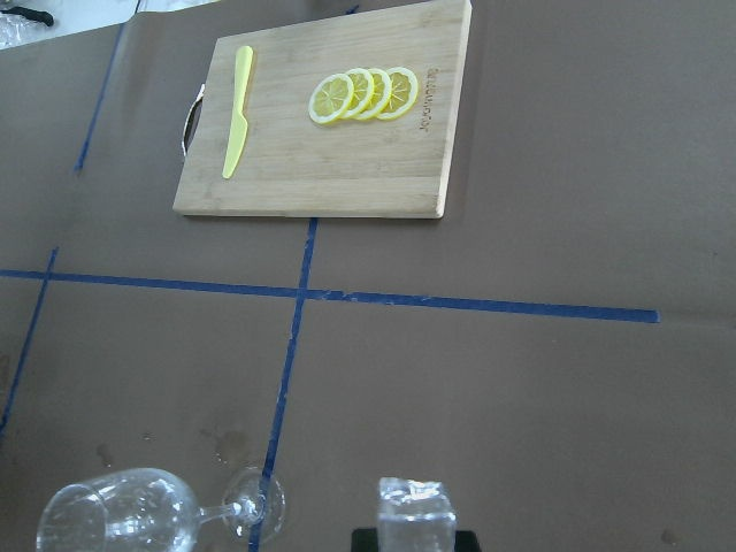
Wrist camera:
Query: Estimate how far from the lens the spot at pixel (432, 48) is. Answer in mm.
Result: 547 millimeters
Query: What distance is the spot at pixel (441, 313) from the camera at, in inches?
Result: 19.0 inches
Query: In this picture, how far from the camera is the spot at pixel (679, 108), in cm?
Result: 45.0 centimeters
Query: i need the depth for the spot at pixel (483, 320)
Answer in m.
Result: 0.466 meters
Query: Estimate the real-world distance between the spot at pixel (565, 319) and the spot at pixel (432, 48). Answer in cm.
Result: 30.5 centimeters
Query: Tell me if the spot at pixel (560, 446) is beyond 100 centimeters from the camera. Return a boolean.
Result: False
